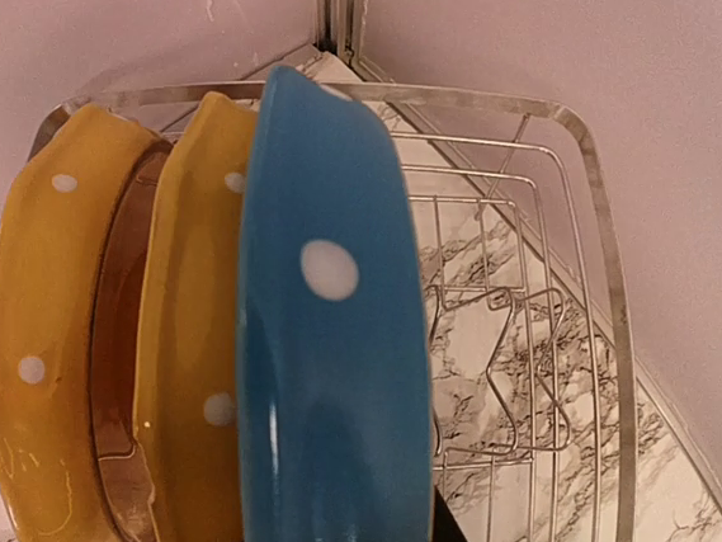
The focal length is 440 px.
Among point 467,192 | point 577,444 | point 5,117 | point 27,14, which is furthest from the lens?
point 467,192

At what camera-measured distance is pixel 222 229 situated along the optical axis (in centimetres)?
8.3

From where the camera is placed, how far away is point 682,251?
0.232 meters

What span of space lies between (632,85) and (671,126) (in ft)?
0.103

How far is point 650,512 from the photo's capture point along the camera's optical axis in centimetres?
25.3

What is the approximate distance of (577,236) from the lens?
299 millimetres

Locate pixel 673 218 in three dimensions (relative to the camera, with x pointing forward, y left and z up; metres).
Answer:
(0.226, -0.196, 0.033)

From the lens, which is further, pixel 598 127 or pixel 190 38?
pixel 190 38

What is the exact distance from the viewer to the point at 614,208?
0.865 feet

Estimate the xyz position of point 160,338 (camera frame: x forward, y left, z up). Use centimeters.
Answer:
(7.3, 3.6, -1.2)

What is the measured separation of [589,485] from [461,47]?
0.330 meters

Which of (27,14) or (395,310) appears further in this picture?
(27,14)

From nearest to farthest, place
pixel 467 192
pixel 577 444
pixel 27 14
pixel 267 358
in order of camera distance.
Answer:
pixel 267 358, pixel 27 14, pixel 577 444, pixel 467 192

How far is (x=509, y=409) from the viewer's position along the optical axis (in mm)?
273

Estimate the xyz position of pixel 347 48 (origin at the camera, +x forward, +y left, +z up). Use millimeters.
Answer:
(378, 11, 209)

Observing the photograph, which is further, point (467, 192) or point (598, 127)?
point (467, 192)

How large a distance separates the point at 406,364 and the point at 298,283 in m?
0.020

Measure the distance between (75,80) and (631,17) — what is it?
1.110ft

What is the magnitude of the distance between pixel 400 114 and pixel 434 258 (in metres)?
0.125

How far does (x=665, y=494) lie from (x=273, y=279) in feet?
1.200

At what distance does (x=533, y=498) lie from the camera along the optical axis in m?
0.254

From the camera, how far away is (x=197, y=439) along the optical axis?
0.072 metres

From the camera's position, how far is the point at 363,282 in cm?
6.5
